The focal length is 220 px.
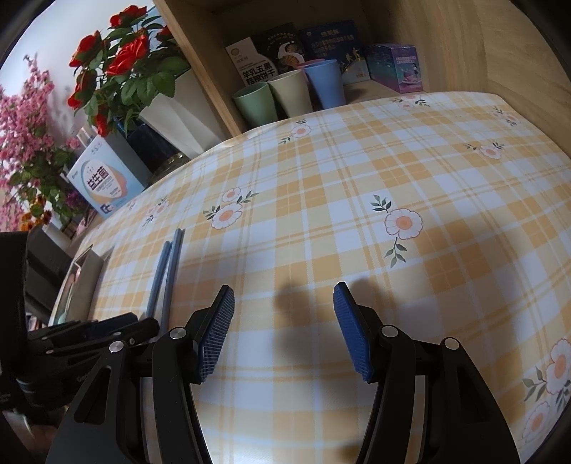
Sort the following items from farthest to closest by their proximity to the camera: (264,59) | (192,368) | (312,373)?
1. (264,59)
2. (312,373)
3. (192,368)

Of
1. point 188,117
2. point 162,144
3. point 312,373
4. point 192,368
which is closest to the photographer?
point 192,368

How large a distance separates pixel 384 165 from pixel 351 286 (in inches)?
5.32

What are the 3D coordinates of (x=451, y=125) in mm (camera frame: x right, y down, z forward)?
(229, -150, 201)

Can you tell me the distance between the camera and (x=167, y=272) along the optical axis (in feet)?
0.69

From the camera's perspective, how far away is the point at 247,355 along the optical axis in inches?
5.15

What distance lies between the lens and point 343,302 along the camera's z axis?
104mm

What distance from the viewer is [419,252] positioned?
0.427 ft

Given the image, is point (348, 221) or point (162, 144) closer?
point (348, 221)

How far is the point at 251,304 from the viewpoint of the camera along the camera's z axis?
156 millimetres

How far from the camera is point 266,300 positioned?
154 millimetres

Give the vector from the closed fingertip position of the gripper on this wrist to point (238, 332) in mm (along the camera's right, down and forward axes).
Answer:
(-32, 31, 16)

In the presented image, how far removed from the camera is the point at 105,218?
623 mm

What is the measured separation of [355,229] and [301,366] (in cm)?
10.6

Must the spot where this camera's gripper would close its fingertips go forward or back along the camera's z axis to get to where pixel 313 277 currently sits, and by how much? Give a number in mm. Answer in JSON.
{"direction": "forward", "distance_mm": 23}

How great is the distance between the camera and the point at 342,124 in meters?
0.29

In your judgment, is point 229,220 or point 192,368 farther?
point 229,220

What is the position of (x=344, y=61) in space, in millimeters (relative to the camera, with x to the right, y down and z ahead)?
(172, -484, 449)

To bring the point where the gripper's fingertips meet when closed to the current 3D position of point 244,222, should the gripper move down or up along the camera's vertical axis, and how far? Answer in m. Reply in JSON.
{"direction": "up", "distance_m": 0.051}

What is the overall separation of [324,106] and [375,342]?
0.45 metres

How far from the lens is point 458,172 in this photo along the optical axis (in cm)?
15.5

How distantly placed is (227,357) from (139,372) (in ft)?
0.27

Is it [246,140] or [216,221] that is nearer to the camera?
[216,221]

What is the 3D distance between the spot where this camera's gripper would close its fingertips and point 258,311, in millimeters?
32

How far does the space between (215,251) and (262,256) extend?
55mm

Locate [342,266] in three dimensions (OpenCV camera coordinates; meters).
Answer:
(0.042, 0.020, 0.149)

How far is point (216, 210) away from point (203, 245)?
0.05 meters
